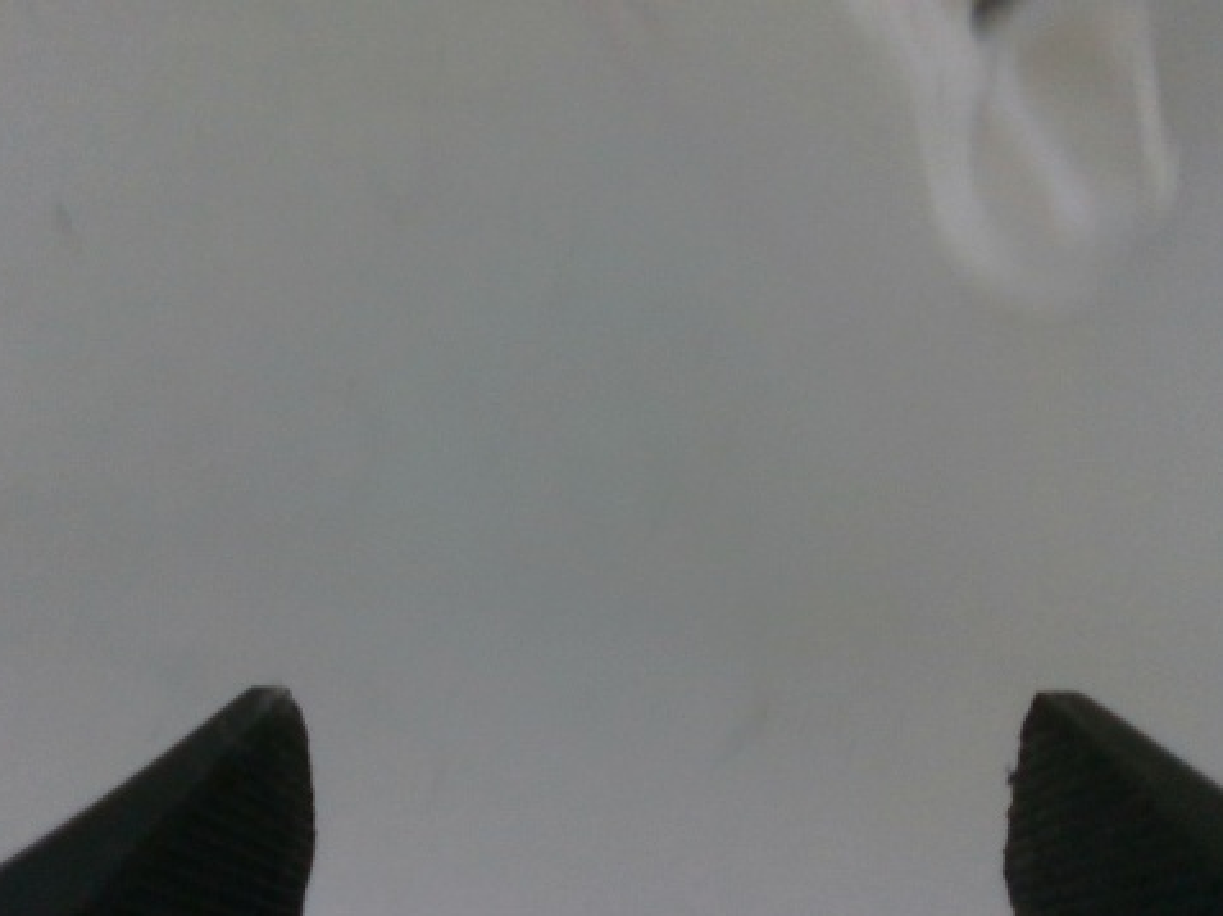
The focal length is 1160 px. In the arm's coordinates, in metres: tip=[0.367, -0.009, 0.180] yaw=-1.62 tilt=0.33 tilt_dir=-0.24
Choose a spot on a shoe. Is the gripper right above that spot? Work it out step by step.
Shoe: at (1044, 134)
Where the gripper would land: (584, 579)
Gap right in the picture ~ 0.109 m
Gap up in the picture ~ 0.106 m
Picture right, in the arm's axes = (cos(yaw), sin(yaw)) = (cos(-1.62), sin(-1.62)) = (-0.049, -0.999)
Picture up, in the arm's axes = (-sin(yaw), cos(yaw)) = (0.999, -0.049)
Move = gap right * picture right + gap up * picture up = 0.109 * (-0.049, -0.999) + 0.106 * (0.999, -0.049) = (0.101, -0.114) m
Goal = tip + move = (0.367, -0.009) + (0.101, -0.114) = (0.468, -0.123) m
Length of the move = sqrt(0.101**2 + (-0.114)**2) = 0.152 m
Lined up (within 0.02 m)? 0.152 >= 0.02, so no
